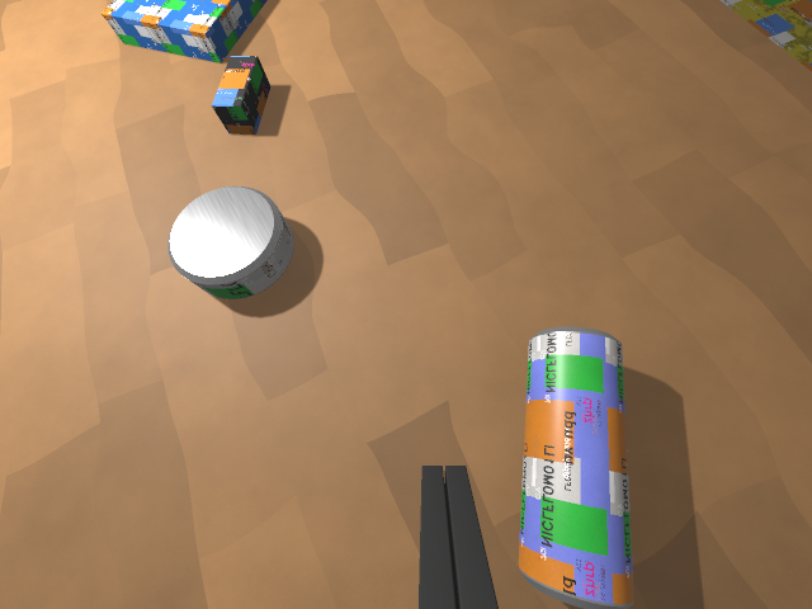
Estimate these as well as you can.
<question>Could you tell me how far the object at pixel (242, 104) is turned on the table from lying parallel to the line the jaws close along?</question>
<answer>About 85 deg</answer>
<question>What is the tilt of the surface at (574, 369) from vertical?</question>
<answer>About 70 deg</answer>
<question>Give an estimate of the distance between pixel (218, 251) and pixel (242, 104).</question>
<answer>About 6 in</answer>
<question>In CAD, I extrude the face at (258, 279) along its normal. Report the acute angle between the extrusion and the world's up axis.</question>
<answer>About 90 deg</answer>
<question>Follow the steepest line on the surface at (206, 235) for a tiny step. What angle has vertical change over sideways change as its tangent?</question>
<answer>About 0 deg</answer>
